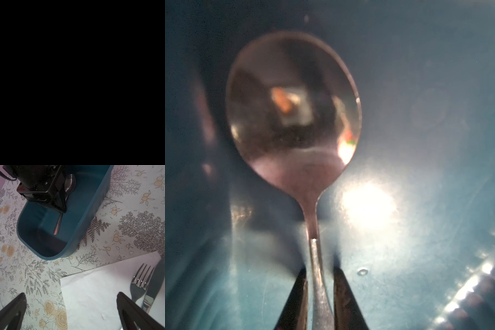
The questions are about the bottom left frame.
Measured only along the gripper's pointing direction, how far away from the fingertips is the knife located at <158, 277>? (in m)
0.052 m.
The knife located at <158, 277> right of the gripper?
Yes.
